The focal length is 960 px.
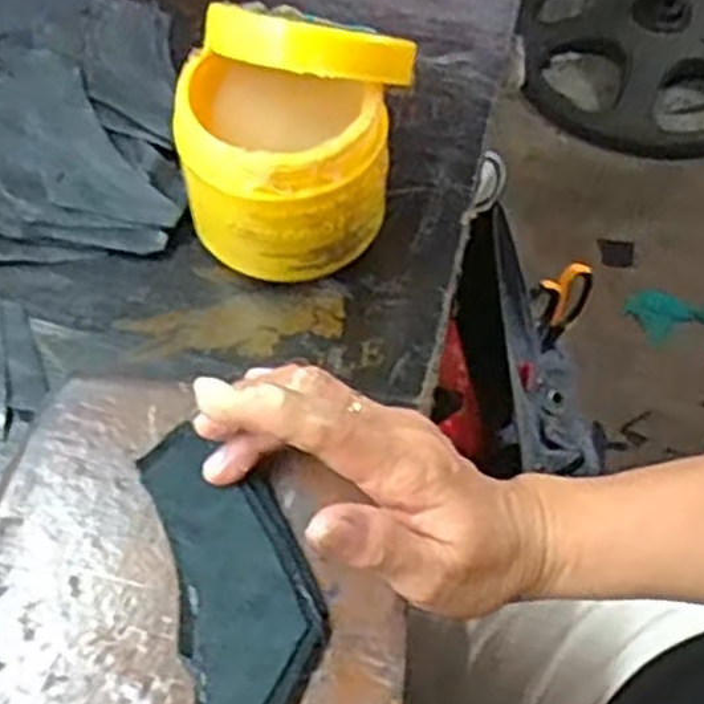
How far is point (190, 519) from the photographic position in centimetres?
38.2

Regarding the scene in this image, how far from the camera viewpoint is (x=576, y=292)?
937mm

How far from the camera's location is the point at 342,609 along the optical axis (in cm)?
37.0

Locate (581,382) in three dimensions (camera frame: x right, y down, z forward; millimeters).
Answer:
(301, 40, 1254)

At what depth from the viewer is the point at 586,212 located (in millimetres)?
1408

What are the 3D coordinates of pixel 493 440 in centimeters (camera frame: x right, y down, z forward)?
(11.8, 7.4, 79.3)

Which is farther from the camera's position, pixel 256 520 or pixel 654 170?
pixel 654 170

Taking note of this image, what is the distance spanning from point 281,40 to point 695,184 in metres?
1.175

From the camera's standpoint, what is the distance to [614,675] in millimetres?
509

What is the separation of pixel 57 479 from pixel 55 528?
0.074 feet

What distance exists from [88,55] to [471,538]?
1.161 ft

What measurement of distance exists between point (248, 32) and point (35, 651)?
259mm

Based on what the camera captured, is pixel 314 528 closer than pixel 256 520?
Yes

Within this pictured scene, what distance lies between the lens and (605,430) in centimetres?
123.6

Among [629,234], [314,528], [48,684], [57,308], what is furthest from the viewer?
[629,234]

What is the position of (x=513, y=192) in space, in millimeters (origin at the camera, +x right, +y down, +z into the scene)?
(236, -231, 1404)

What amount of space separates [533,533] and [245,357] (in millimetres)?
159

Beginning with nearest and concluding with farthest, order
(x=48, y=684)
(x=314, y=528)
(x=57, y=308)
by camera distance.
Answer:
(x=314, y=528) → (x=48, y=684) → (x=57, y=308)

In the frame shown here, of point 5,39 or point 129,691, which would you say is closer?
point 129,691

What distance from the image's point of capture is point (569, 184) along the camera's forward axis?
1423 millimetres

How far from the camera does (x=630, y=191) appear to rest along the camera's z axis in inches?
56.23

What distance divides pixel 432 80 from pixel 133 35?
6.82 inches

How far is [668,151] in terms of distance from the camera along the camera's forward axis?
1479 millimetres
